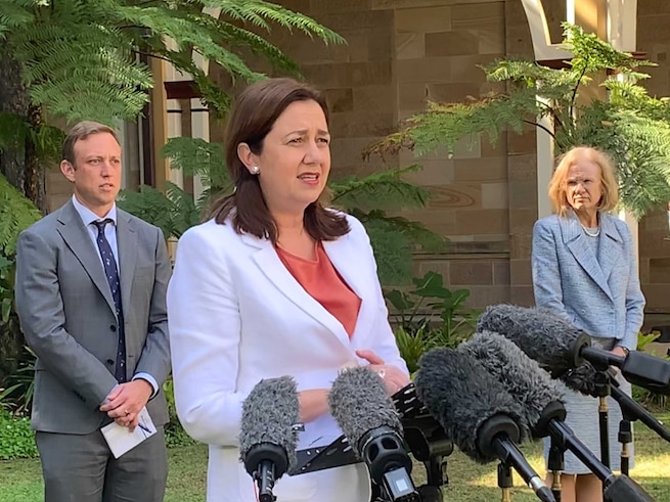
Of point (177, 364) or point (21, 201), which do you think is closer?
point (177, 364)

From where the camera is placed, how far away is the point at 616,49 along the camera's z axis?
8.78 metres

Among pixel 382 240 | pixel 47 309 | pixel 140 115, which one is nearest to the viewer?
pixel 47 309

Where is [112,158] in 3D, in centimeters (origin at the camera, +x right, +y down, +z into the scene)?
(-81, -33, 387)

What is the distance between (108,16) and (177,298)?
5060mm

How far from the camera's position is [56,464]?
3.61m

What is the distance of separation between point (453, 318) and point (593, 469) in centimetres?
961

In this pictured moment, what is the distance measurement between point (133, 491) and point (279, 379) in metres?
1.98

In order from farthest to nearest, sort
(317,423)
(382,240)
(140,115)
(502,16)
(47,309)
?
(502,16) → (382,240) → (140,115) → (47,309) → (317,423)

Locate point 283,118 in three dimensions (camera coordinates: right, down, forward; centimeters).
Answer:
(-11, -28, 226)

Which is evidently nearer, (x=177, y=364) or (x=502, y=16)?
(x=177, y=364)

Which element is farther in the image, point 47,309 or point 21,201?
point 21,201

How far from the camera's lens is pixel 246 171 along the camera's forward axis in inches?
93.0

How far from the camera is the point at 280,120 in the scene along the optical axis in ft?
7.40

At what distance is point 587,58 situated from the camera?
7.88m

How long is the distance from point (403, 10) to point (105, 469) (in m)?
11.2

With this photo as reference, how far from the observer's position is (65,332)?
3724 millimetres

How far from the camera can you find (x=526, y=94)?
7.86m

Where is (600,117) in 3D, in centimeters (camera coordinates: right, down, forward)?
(197, -99, 794)

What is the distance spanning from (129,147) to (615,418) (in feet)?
32.3

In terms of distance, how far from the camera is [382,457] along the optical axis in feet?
5.44

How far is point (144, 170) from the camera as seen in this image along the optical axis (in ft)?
43.8

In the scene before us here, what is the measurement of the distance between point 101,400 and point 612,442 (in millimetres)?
2321
